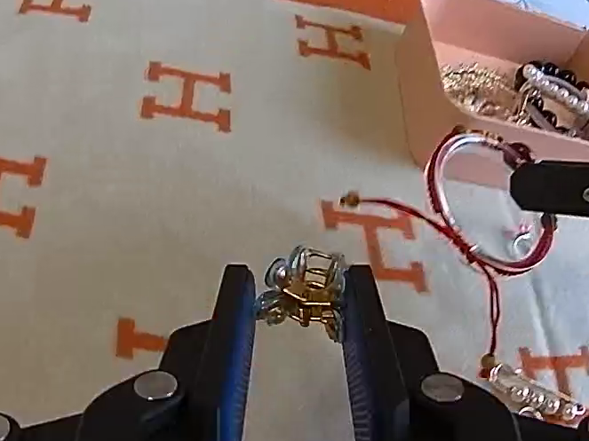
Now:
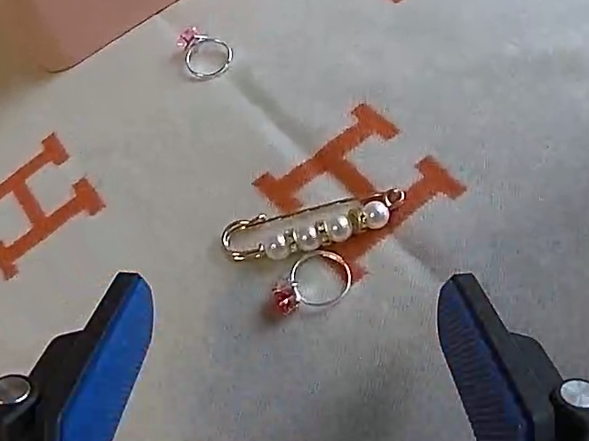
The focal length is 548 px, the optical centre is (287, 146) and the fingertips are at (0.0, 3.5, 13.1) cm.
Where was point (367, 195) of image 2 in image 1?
[567, 398]
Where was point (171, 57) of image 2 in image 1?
[502, 229]
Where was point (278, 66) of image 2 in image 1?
[556, 287]
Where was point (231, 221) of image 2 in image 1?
[500, 362]
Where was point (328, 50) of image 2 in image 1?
[583, 300]
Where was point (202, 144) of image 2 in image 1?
[499, 302]
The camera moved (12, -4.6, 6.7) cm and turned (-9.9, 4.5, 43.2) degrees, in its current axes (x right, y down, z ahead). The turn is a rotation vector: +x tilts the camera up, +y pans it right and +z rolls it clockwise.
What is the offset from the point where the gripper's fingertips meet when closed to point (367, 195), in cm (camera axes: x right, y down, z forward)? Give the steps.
In image 1: (567, 398)
Lens distortion: too large to triangulate
Estimated depth ~ 16.0 cm
Right of the camera = (x - centre x) * depth / focal length = (367 - 287) * 16.0 / 548 = 2.3 cm
Down from the camera = (y - centre y) * depth / focal length = (195 - 146) * 16.0 / 548 = 1.4 cm
From the fingertips = (right, down, depth) - fingertips = (2.3, 1.4, 16.0) - (0.0, 3.5, 13.1) = (2.3, -2.1, 2.9) cm
Between the fingers? no
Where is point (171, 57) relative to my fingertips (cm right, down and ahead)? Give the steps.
In image 1: (502, 229)
Lens distortion: too large to triangulate
Estimated depth ~ 20.7 cm
Right of the camera = (x - centre x) * depth / focal length = (171 - 287) * 20.7 / 548 = -4.4 cm
Down from the camera = (y - centre y) * depth / focal length = (57 - 146) * 20.7 / 548 = -3.4 cm
From the fingertips = (right, down, depth) - fingertips = (-4.4, -3.4, 20.7) - (0.0, 3.5, 13.1) = (-4.4, -6.9, 7.6) cm
Between the fingers? no
